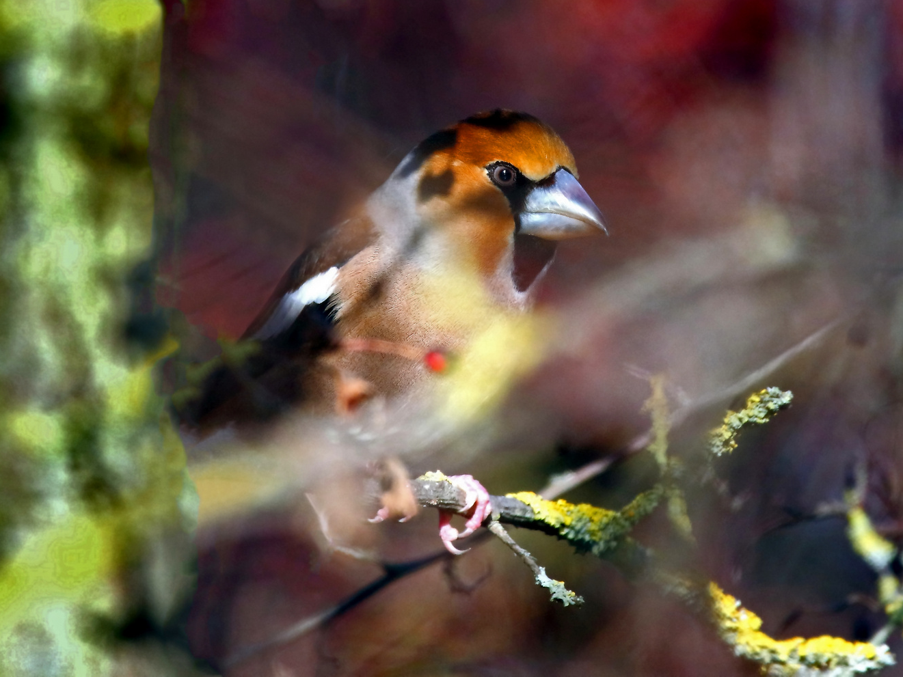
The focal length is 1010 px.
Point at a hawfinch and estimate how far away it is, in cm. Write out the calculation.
Position in the image: (407, 276)
Edges: (201, 432), (567, 149)
Span in pixels = √((567 - 201)² + (432 - 149)²) = 463 px
Physical span ≈ 11.8 cm
Distance from the camera = focal length × physical span / span in pixels = 1010 × 11.8 / 463 = 25.7 cm
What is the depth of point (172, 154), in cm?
22.8
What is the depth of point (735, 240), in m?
0.293
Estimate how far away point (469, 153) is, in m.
0.258
